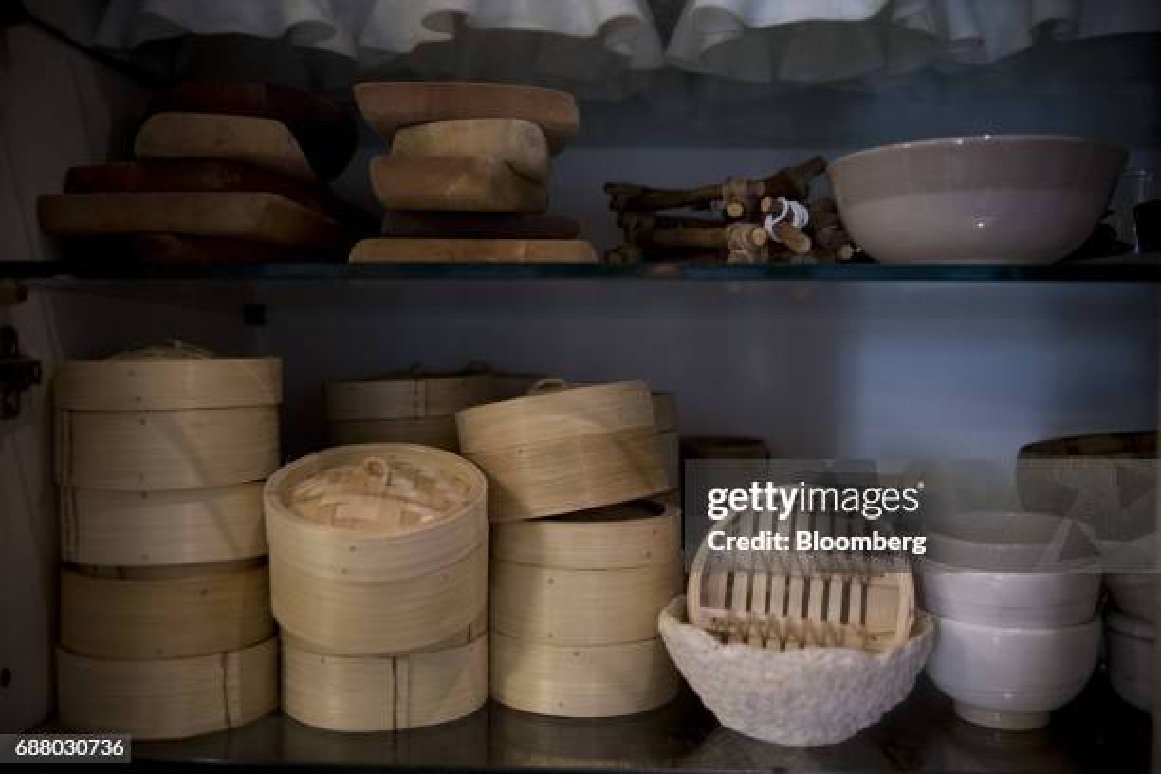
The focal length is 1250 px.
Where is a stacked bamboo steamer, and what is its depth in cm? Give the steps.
Position in the image: (165, 543)
Endpoints: (162, 737), (169, 346)
Size in the image = √((169 - 162)² + (737 - 346)²) = 391 px
Actual size ≈ 27.4 cm
Depth = focal length · actual size / size in the image = 1250 · 27.4 / 391 = 87.6 cm
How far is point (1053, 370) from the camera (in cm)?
108.7
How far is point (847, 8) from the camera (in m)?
0.890
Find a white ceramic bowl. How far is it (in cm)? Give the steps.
Position in the image: (977, 196)
Endpoints: (841, 207), (1114, 184)
Size in the image = √((1114 - 841)² + (207 - 184)²) = 274 px
Actual size ≈ 18.4 cm
Depth = focal length · actual size / size in the image = 1250 · 18.4 / 274 = 83.9 cm
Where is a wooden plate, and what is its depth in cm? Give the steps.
Position in the image: (190, 217)
Endpoints: (38, 209), (346, 232)
Size in the image = √((346 - 38)² + (232 - 209)²) = 309 px
Actual size ≈ 22.2 cm
Depth = focal length · actual size / size in the image = 1250 · 22.2 / 309 = 89.8 cm
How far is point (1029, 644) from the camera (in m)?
0.849
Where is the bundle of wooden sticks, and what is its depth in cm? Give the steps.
Position in the image: (731, 221)
Endpoints: (617, 221), (841, 221)
Size in the image = 841 - 617 = 224 px
Actual size ≈ 17.3 cm
Depth = focal length · actual size / size in the image = 1250 · 17.3 / 224 = 96.5 cm
